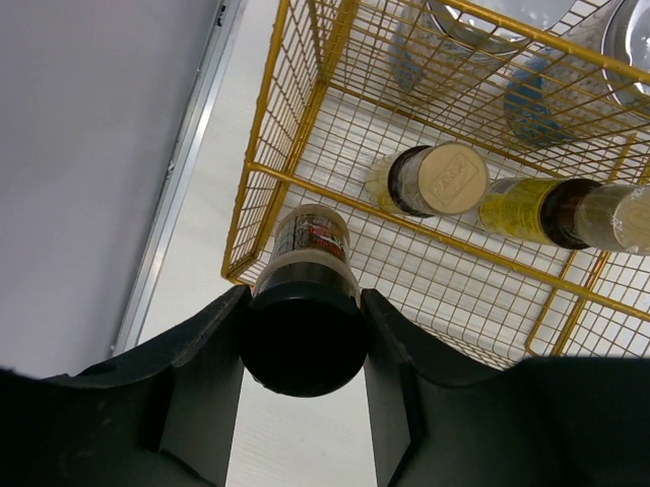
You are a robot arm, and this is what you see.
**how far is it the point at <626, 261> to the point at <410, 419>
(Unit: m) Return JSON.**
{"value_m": 0.369}

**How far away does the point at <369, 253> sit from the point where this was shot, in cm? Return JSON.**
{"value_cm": 34.8}

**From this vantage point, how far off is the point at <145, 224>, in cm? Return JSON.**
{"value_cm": 39.7}

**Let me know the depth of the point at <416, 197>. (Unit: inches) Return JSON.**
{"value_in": 6.3}

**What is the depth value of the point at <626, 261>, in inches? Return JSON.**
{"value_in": 13.3}

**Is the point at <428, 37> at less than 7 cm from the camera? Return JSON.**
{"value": false}

